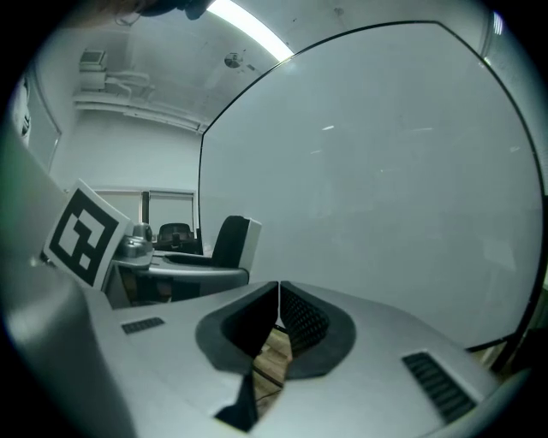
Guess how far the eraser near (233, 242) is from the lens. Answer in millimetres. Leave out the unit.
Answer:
146
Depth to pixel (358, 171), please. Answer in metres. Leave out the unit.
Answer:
0.196
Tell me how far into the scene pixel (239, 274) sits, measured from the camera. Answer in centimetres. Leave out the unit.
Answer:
12.3
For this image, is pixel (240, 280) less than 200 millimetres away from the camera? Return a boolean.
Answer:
True
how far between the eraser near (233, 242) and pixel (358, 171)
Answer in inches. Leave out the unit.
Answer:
9.0
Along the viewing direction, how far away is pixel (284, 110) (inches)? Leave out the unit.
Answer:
11.1
